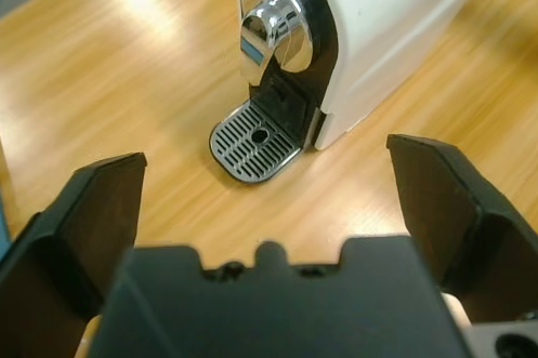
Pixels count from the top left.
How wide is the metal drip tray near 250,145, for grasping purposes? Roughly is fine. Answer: 8 centimetres
